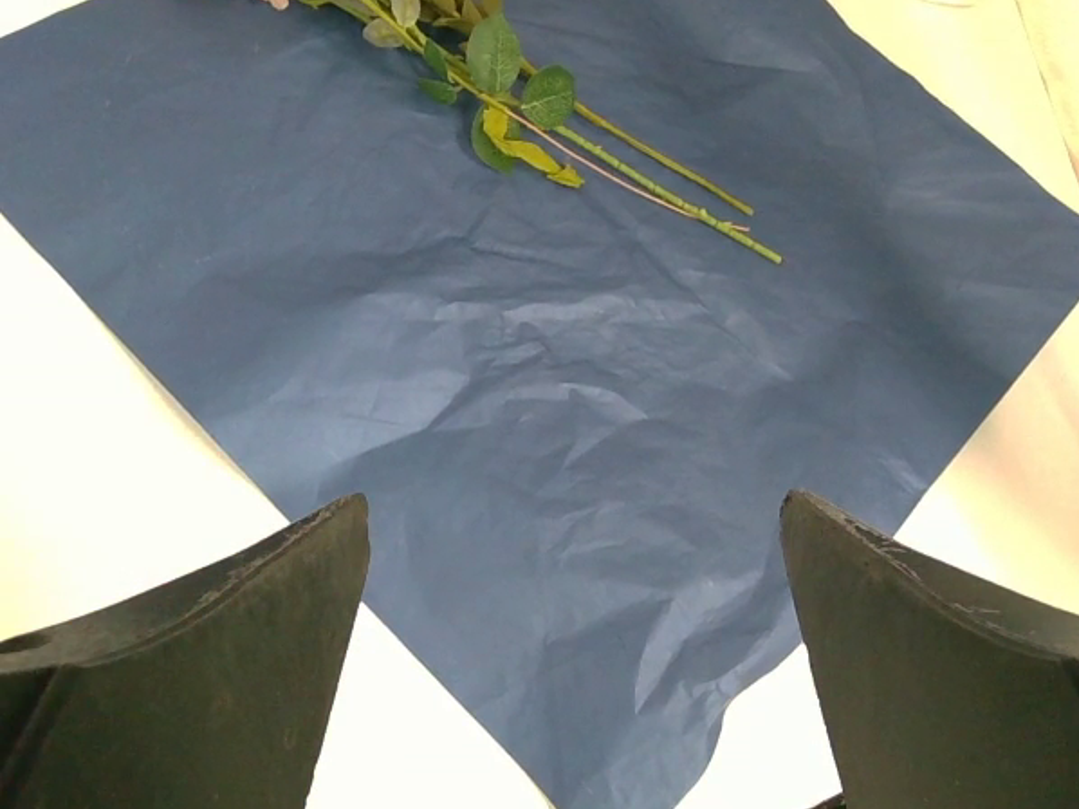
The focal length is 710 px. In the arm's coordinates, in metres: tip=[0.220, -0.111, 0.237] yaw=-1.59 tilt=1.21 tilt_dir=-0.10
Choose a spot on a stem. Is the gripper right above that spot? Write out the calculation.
Stem: pixel (587, 114)
Spot straight below the gripper: (488, 599)
Gap right in the image ≈ 0.051 m
Gap up in the image ≈ 0.309 m
Image right, in the arm's axes = (cos(yaw), sin(yaw)) = (cos(-1.59), sin(-1.59)) = (-0.019, -1.000)
Image up, in the arm's axes = (-sin(yaw), cos(yaw)) = (1.000, -0.019)
Move = gap right · image right + gap up · image up = 0.051 · (-0.019, -1.000) + 0.309 · (1.000, -0.019) = (0.308, -0.057) m
Goal = tip + move = (0.220, -0.111) + (0.308, -0.057) = (0.528, -0.168) m
Distance to move = √(0.308² + (-0.057)²) = 0.313 m
Lined up (within 0.02 m)? 0.313 ≥ 0.02, so no
